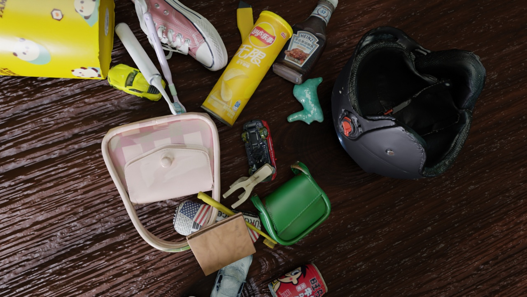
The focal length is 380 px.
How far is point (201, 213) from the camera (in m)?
0.677
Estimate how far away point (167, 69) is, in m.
0.651
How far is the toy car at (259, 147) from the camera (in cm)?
71.7
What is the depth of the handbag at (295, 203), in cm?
70.1
